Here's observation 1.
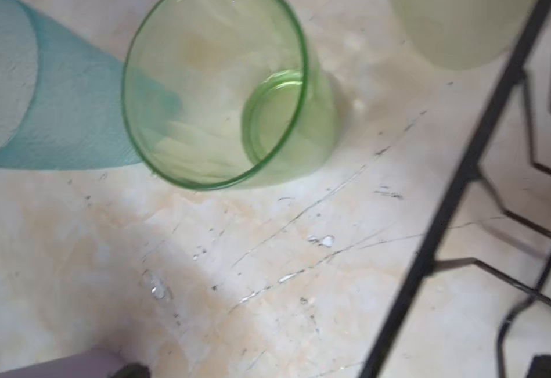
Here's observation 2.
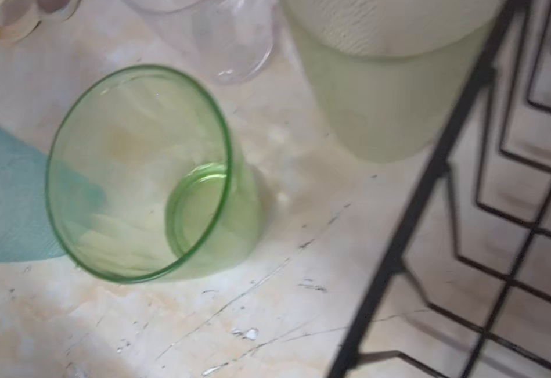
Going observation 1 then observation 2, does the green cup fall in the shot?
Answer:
Yes
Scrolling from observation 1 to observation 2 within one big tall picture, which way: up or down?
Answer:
Up
